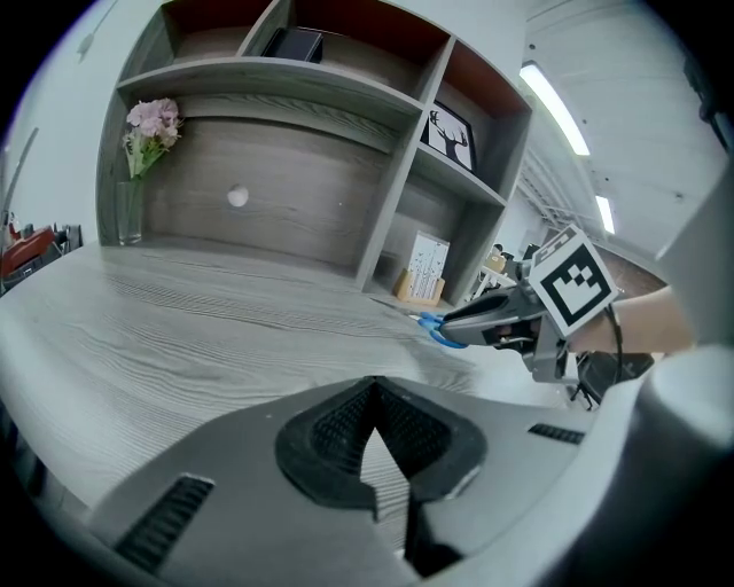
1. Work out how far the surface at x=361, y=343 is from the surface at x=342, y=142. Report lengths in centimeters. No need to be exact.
39 centimeters
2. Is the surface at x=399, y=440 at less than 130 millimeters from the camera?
yes
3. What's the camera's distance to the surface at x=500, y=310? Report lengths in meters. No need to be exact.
0.17 meters
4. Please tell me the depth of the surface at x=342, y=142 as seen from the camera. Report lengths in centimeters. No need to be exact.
29 centimeters
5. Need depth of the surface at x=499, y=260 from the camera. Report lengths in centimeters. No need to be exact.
213 centimeters
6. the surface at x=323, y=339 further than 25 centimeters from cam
no
